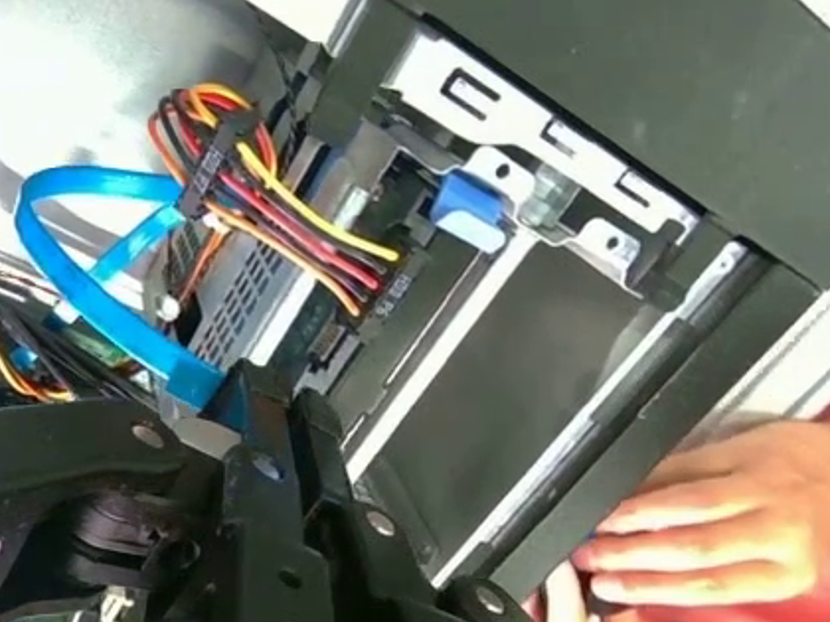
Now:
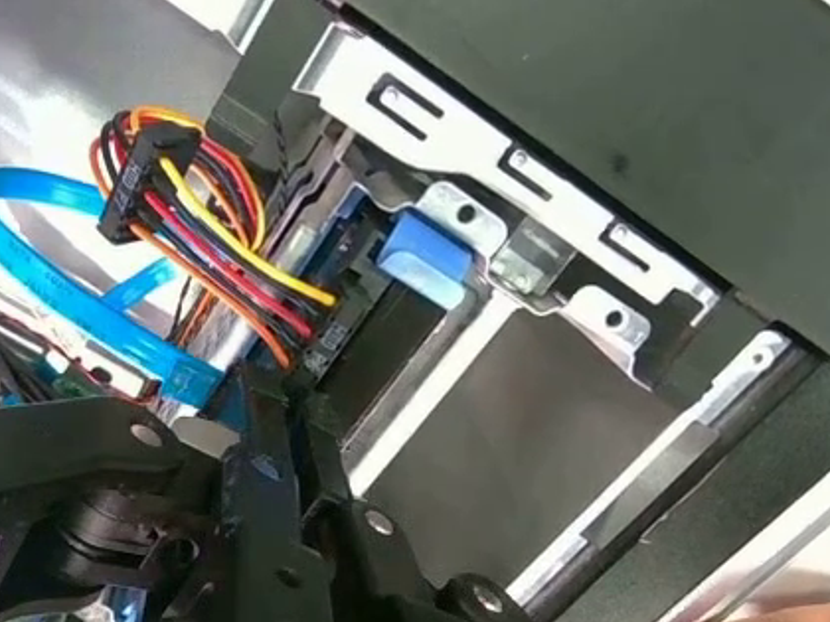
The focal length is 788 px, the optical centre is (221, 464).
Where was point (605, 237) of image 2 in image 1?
[618, 184]
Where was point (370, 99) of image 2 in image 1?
[442, 90]
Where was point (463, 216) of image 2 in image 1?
[500, 173]
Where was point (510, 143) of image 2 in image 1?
[551, 117]
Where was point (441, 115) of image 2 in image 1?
[498, 99]
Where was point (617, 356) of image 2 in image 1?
[612, 271]
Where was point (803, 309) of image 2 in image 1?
[759, 224]
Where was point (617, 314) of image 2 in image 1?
[615, 239]
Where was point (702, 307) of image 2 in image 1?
[685, 229]
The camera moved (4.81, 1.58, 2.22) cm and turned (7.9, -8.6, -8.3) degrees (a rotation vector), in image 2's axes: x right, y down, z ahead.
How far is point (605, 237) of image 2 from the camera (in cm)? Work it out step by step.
In image 1: (618, 184)
Lens distortion: small
Corrected for the turn = (618, 184) rotated by (-7.9, 8.6, 8.3) degrees = (794, 352)
Parallax in x = 794 - 605 = 189 px
Pixels from centre = 794 - 221 = 573 px
Depth = (focal length · move right - pixels from centre · move ahead) / parallax = (788 · 4.81 - 573 · 2.22) / 189 = (3790.28 - 1272.06) / 189 = 2518.22 / 189 = 13.3 cm
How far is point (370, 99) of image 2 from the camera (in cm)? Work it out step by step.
In image 1: (442, 90)
Lens distortion: small
Corrected for the turn = (442, 90) rotated by (-7.9, 8.6, 8.3) degrees = (606, 242)
Parallax in x = 606 - 370 = 236 px
Pixels from centre = 606 - 221 = 385 px
Depth = (focal length · move right - pixels from centre · move ahead) / parallax = (788 · 4.81 - 385 · 2.22) / 236 = (3790.28 - 854.7) / 236 = 2935.58 / 236 = 12.4 cm
